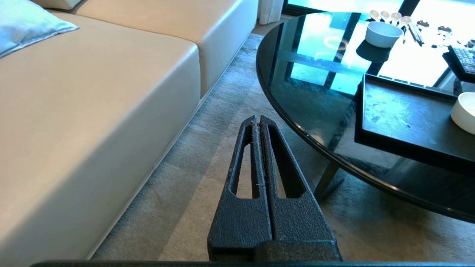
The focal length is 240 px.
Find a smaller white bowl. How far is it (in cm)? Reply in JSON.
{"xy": [383, 32], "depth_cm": 86.0}
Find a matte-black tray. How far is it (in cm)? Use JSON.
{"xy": [406, 126], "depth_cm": 54.4}
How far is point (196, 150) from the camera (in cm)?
102.6
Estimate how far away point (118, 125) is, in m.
0.542
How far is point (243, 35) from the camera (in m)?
1.331
